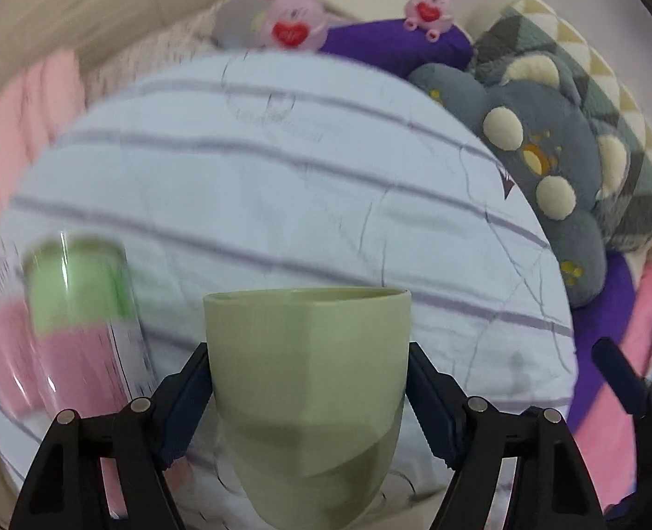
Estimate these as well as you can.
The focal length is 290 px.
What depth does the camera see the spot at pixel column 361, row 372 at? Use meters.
0.078 meters
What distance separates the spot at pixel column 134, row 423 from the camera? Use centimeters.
5.8 centimeters
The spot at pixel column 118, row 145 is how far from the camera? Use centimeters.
16.4 centimeters
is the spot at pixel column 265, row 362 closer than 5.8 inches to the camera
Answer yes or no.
yes
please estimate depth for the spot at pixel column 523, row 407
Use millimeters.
144 millimeters
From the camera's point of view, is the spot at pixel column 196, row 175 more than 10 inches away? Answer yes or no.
no
